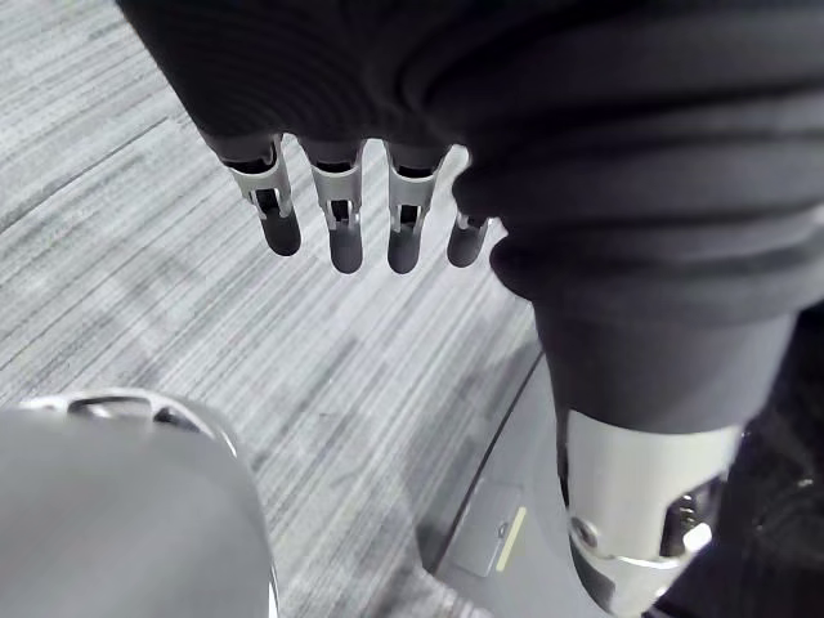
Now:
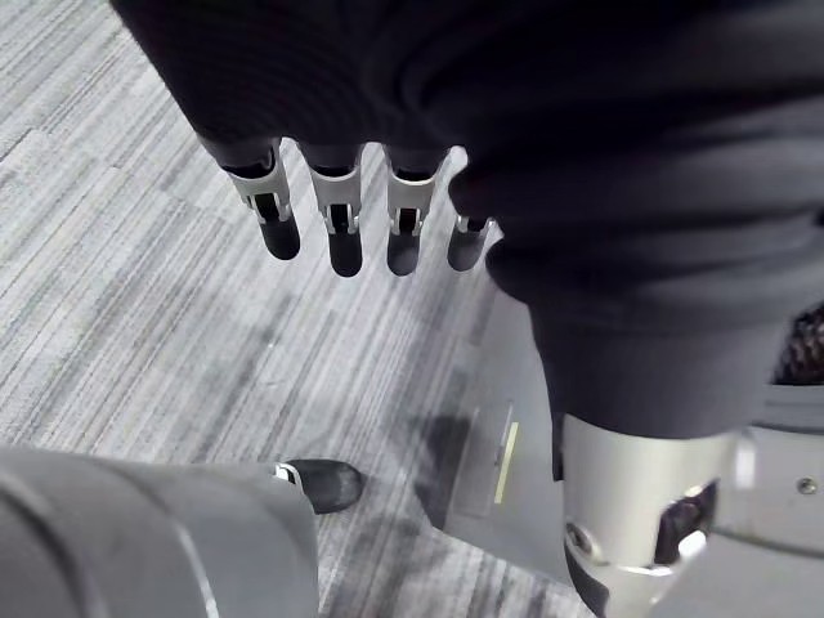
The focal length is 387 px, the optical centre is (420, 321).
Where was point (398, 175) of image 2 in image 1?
on the gripper
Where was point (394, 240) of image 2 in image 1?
on the gripper
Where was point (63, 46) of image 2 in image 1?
hidden
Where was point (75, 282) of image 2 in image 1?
[180, 280]
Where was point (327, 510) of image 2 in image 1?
hidden
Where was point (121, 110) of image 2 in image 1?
hidden
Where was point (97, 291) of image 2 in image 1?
[197, 294]
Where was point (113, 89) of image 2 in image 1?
hidden
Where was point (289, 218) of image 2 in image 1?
on the gripper
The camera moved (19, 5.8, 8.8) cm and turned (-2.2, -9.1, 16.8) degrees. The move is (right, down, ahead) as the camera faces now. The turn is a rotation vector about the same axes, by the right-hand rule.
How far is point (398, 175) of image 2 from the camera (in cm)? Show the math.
Same point in image 1: it moves with the camera, so can't triangulate
Estimated depth ≈ 12.4 cm
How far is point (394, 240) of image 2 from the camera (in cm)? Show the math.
Same point in image 1: it moves with the camera, so can't triangulate
Estimated depth ≈ 16.1 cm
